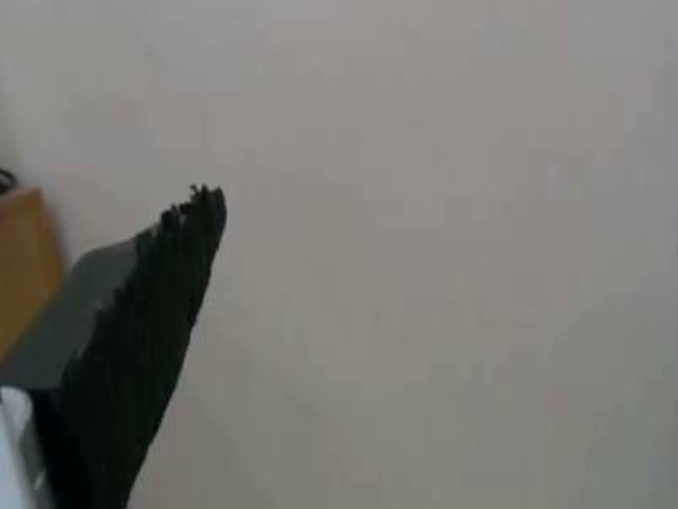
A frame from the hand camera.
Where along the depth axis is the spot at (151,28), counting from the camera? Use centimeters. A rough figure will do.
roughly 63 cm
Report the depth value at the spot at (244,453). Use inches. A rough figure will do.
roughly 29 in
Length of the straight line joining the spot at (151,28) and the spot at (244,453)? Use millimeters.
roughly 403 mm
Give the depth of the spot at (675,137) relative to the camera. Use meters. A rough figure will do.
roughly 0.47 m
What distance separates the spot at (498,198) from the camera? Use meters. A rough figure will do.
roughly 0.54 m
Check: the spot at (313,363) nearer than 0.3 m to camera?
no
